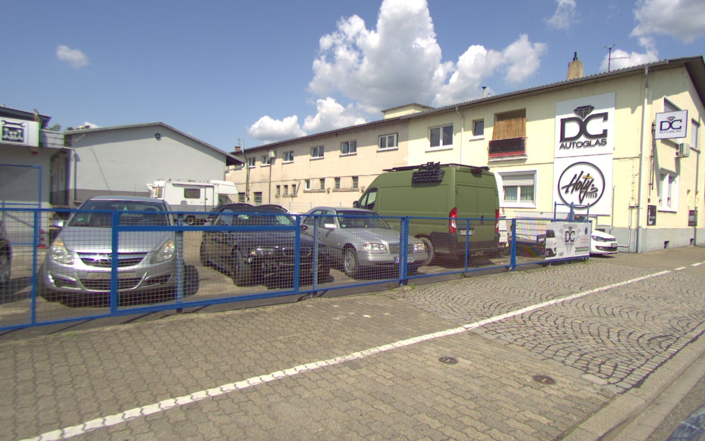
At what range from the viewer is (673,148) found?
18.3 m

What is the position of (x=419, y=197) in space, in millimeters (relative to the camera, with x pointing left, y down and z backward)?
(-1771, -584, -10883)

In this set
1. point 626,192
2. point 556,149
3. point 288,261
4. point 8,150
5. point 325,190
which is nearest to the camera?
point 288,261

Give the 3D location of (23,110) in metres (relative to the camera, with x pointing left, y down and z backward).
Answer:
(47.57, -15.29, -61.07)

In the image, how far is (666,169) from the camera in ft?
58.5

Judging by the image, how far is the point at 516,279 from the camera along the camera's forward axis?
8.84 meters

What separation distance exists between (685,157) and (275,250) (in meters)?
21.3

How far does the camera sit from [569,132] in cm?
1878

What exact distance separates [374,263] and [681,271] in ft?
29.7

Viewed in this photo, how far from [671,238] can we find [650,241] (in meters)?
3.07

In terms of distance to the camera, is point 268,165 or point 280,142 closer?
point 280,142

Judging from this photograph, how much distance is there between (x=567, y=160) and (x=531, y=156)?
1.77 metres

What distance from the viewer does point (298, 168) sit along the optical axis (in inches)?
1445

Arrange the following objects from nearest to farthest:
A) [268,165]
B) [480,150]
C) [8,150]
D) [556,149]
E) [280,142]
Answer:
1. [8,150]
2. [556,149]
3. [480,150]
4. [280,142]
5. [268,165]

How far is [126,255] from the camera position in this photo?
5.42 meters

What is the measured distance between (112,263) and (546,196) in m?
18.9

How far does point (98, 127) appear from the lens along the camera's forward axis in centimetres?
2893

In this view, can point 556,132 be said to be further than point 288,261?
Yes

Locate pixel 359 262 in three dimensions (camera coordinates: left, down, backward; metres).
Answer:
(-0.14, 0.82, -8.40)

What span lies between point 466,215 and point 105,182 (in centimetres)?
2813

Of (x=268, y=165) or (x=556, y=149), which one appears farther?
(x=268, y=165)

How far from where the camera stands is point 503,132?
69.3ft

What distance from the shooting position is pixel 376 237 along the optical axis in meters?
8.46
